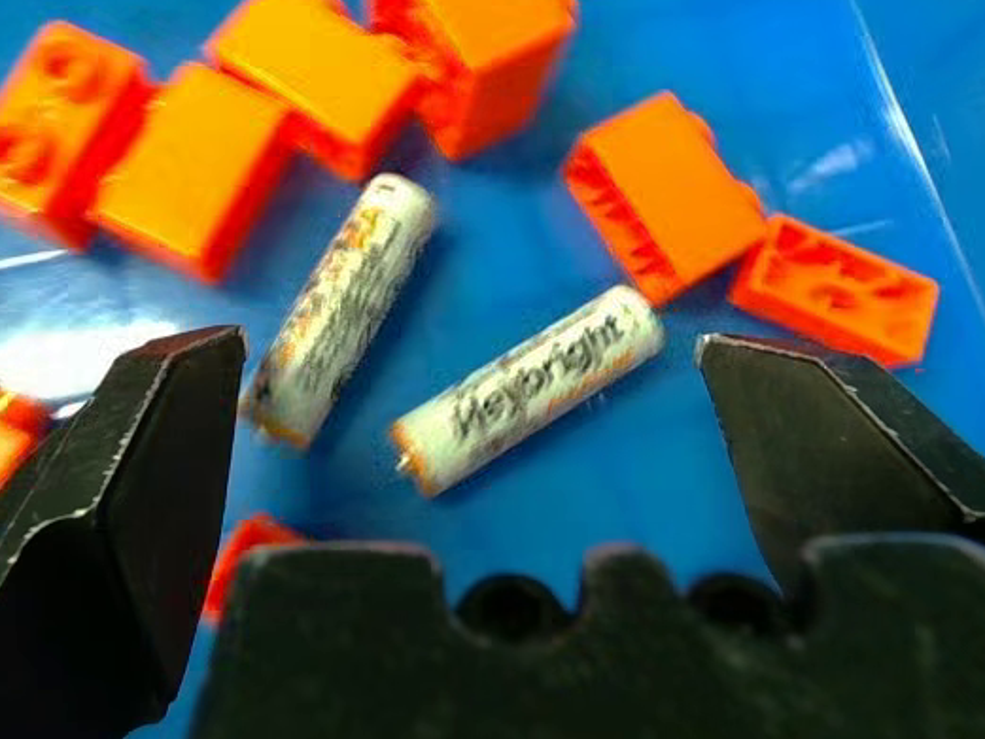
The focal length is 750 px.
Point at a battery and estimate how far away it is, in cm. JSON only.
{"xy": [450, 437], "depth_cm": 11.9}
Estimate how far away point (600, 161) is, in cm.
13.0
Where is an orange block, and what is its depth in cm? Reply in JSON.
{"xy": [812, 282], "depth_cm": 13.1}
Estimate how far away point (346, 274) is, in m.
0.12
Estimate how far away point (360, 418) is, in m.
0.13
